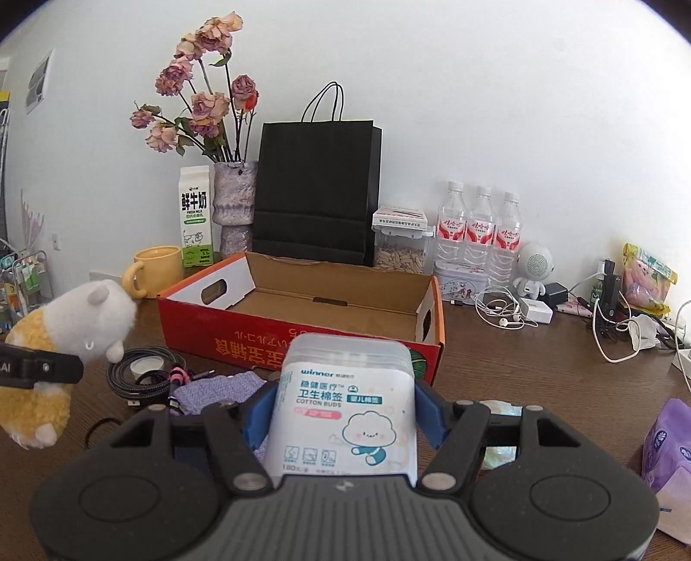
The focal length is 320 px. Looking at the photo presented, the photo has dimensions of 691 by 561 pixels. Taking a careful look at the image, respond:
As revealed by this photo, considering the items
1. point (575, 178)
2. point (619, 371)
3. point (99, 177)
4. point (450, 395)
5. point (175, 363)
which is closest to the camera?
point (175, 363)

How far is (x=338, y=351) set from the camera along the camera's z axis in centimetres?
13.8

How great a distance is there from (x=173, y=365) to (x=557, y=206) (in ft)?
2.50

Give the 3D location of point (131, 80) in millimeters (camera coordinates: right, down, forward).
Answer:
(-753, -808, 708)

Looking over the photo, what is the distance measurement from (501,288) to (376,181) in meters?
0.34

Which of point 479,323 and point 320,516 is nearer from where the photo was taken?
point 320,516

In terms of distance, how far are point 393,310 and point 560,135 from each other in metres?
0.56

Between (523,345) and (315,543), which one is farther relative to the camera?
(523,345)

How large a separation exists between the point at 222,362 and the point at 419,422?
29.1 centimetres

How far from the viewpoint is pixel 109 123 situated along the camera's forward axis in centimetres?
79.2

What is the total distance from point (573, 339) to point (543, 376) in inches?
7.12

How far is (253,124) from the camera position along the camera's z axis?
0.68 meters

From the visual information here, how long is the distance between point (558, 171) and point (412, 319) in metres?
0.49

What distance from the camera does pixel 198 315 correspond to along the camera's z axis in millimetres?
330

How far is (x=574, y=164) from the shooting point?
1.731 ft

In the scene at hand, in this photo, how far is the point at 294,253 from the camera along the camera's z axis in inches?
26.32

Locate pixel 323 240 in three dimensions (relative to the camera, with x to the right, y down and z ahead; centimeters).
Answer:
(-4.7, -14.4, 64.1)

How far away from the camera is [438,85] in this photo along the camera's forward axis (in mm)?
551

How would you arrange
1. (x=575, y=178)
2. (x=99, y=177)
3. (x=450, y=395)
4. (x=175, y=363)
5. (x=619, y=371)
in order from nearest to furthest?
(x=175, y=363) < (x=450, y=395) < (x=619, y=371) < (x=575, y=178) < (x=99, y=177)

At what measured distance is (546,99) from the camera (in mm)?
491

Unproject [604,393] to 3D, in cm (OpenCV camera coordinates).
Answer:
(35.5, 11.3, 32.4)

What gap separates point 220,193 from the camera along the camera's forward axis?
0.65 m

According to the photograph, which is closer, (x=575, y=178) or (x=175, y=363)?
(x=175, y=363)
